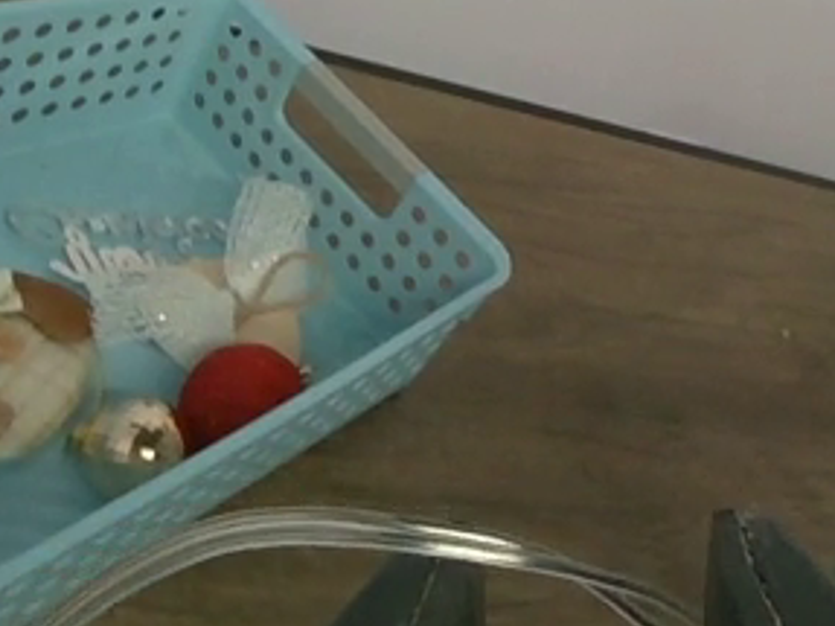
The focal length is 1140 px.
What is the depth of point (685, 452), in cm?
61.3
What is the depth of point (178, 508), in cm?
38.6
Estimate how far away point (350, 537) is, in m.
0.466
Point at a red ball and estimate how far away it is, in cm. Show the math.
Location: (240, 379)
Opposite edges: (178, 416), (285, 356)
Span in pixels = sqrt((285 - 178)**2 + (416 - 356)**2) = 123 px
Physical span ~ 4.4 cm
Depth = focal length * physical span / span in pixels = 1140 * 4.4 / 123 = 40.8 cm
